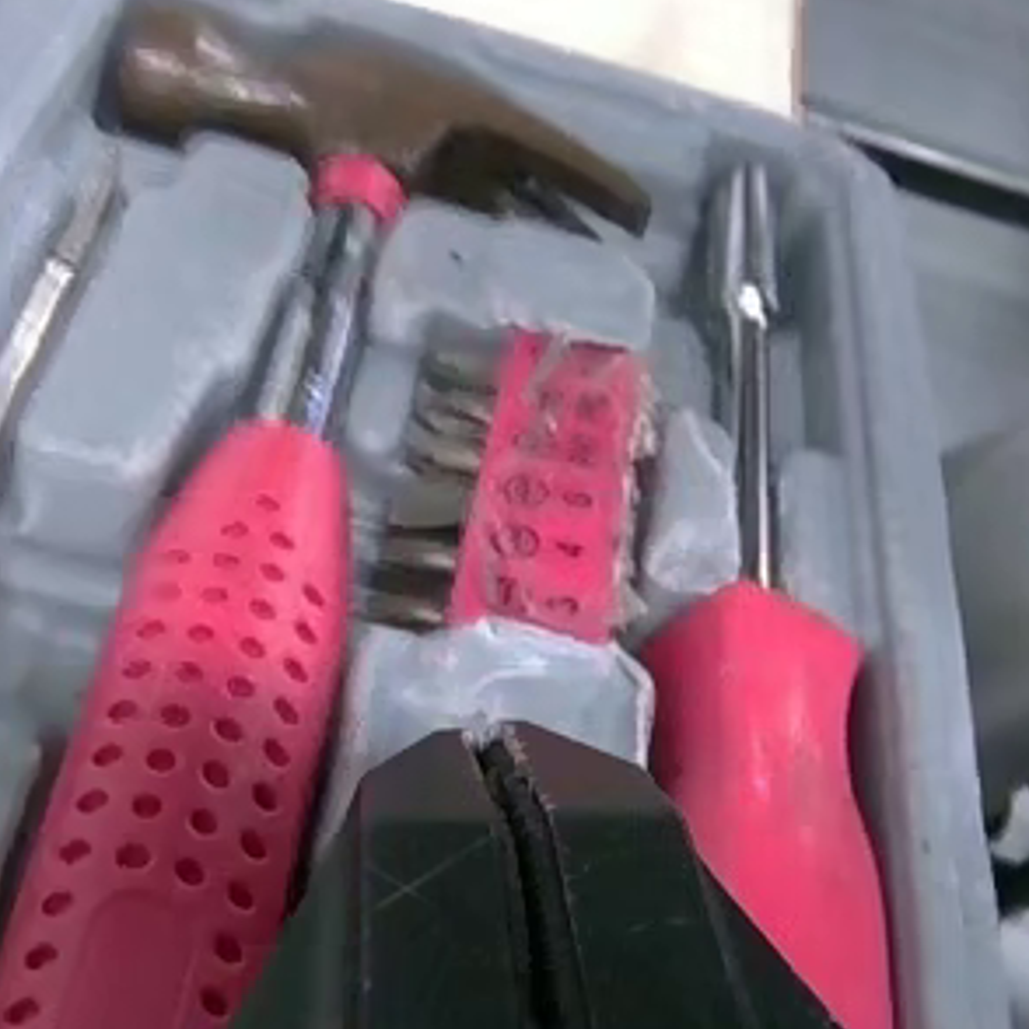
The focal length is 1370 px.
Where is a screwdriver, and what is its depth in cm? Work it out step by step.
Location: (754, 673)
Edge pixels: (644, 653), (846, 632)
Size in pixels = √((846 - 644)² + (653 - 632)²) = 203 px
Real size ≈ 2.0 cm
Depth = focal length · real size / size in pixels = 1370 · 2.0 / 203 = 13.5 cm
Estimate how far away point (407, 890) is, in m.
0.069
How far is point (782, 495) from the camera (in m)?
0.158
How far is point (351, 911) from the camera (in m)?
0.069
